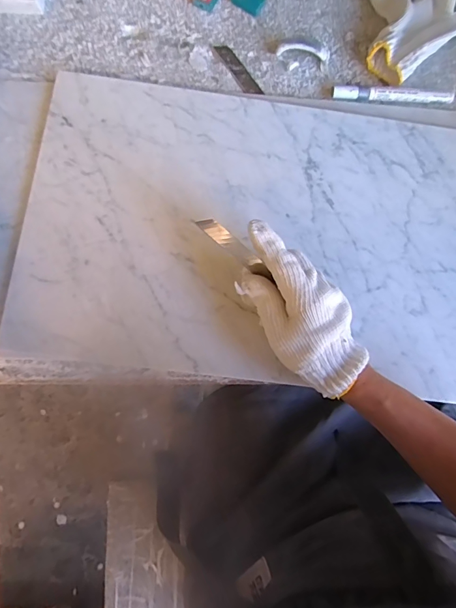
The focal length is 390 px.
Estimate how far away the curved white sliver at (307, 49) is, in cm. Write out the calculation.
Opposite edges: (277, 48), (329, 54)
Actual span ≈ 6.3 cm
Span in pixels = √((329 − 277)² + (54 − 48)²) = 52 px
Distance = focal length × actual span / span in pixels = 390 × 6.3 / 52 = 47.2 cm
